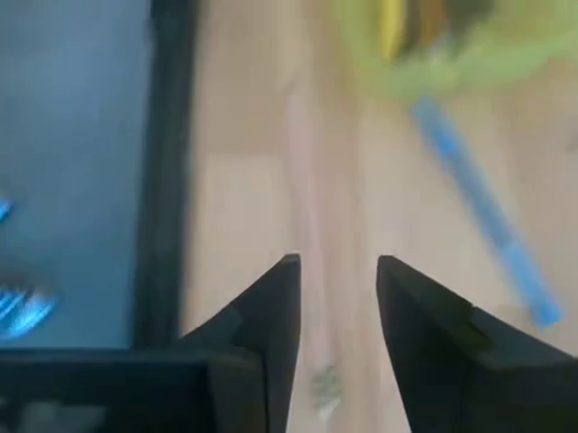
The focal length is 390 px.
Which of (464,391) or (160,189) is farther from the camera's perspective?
(160,189)

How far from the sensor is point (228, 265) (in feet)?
0.663

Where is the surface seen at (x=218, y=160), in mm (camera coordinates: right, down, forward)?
(-39, -31, 218)

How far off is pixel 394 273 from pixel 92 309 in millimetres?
158

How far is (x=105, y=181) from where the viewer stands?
0.686 ft

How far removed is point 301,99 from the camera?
233 mm

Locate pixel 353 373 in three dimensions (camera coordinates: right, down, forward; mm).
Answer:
(32, 78, 192)

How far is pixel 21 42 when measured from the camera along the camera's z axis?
9.09 inches

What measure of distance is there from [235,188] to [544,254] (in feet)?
0.591

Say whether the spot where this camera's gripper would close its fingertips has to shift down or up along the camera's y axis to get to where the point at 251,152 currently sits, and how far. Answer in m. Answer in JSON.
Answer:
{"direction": "up", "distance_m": 0.055}

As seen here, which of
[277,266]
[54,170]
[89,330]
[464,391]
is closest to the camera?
[464,391]

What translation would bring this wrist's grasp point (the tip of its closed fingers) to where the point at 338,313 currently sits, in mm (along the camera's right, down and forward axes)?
(12, 31, 91)

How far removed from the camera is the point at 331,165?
0.223 m

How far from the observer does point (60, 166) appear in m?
0.211

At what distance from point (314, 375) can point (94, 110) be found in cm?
18.6

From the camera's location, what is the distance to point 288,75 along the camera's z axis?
23.7cm

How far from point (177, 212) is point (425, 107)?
0.160 metres

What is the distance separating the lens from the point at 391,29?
0.796 ft

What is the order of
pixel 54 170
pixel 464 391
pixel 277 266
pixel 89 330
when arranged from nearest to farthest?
1. pixel 464 391
2. pixel 277 266
3. pixel 89 330
4. pixel 54 170

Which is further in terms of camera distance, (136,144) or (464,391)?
(136,144)

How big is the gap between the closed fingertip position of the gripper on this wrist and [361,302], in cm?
10.0

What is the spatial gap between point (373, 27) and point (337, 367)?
0.208m

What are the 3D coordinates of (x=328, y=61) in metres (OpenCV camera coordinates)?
(0.025, -0.096, 0.240)

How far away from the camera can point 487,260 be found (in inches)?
8.42

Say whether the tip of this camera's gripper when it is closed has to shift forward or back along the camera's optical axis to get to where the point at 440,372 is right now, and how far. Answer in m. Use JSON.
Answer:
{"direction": "back", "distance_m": 0.041}

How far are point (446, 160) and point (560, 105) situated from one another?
96mm

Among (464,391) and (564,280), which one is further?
(564,280)
